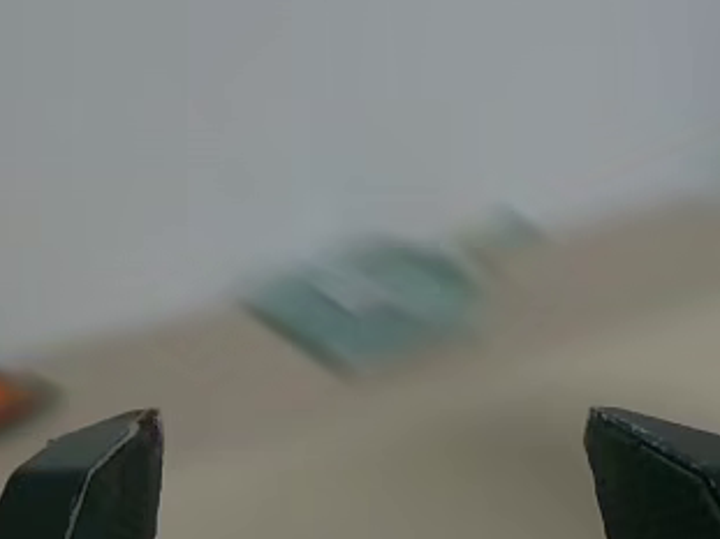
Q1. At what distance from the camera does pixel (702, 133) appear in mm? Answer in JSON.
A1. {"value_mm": 860}

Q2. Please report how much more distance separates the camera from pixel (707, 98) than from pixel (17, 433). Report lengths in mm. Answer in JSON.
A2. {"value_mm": 403}

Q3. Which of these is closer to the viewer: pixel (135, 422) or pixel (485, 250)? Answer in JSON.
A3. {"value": "pixel (135, 422)"}

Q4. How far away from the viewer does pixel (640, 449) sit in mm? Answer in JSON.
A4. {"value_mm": 92}

